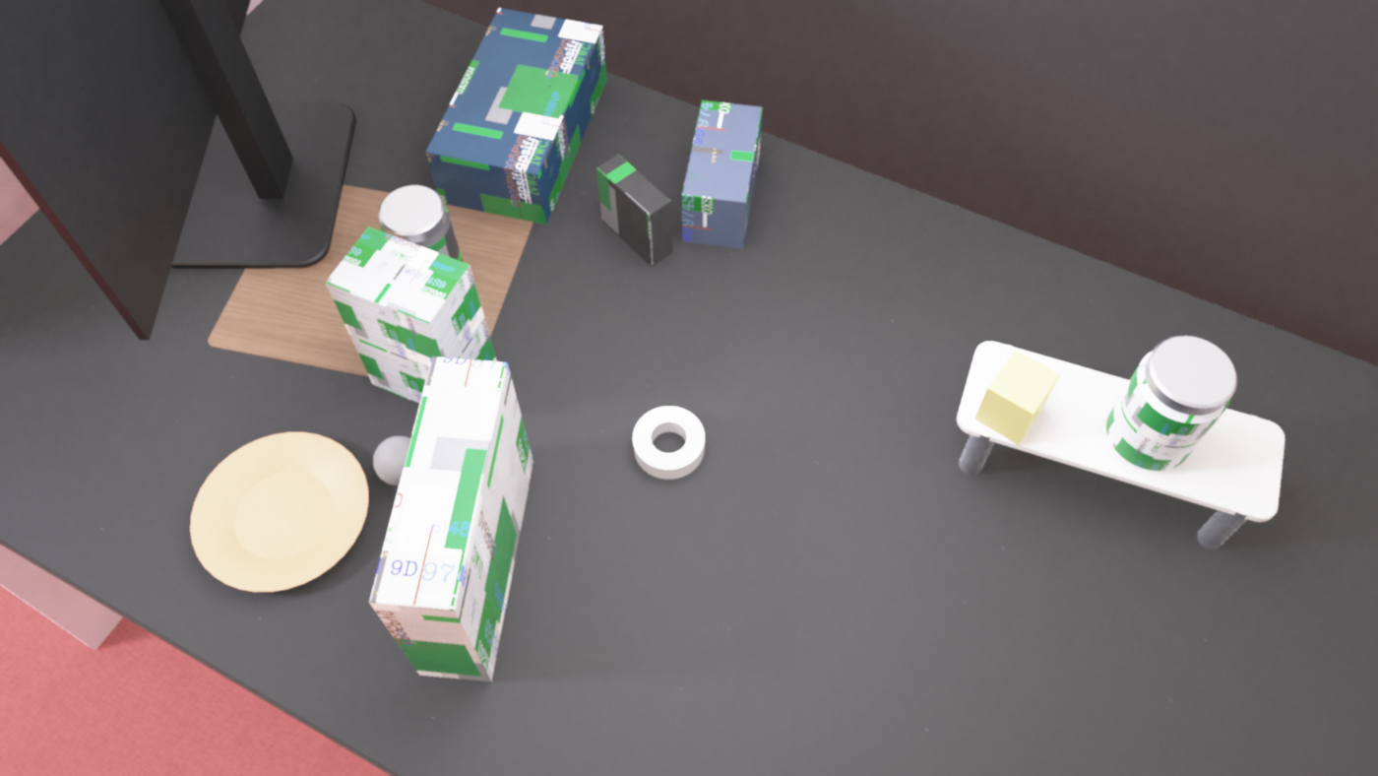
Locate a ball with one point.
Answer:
(391, 459)

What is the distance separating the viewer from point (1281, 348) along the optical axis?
1055 mm

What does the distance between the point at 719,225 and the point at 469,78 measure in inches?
11.73

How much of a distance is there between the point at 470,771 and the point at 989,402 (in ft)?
1.634

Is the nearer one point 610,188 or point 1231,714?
point 1231,714

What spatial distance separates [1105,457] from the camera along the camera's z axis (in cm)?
91.7

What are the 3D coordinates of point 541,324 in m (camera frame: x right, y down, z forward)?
(-0.140, -0.061, 1.073)

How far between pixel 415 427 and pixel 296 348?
0.295m

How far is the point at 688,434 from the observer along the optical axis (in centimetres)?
98.9

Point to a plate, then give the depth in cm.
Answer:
(279, 511), 96.8 cm

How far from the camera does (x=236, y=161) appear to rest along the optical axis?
45.99 inches

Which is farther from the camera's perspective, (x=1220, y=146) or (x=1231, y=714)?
(x=1220, y=146)

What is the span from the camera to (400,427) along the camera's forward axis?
101.5cm

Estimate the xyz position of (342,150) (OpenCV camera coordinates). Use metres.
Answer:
(-0.363, -0.249, 1.176)

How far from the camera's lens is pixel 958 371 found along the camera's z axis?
1.044 metres

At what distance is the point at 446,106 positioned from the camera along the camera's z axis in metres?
1.223

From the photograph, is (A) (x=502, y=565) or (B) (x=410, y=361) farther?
(B) (x=410, y=361)

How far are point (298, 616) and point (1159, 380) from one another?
0.703 m

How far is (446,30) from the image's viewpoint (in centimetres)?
128.6
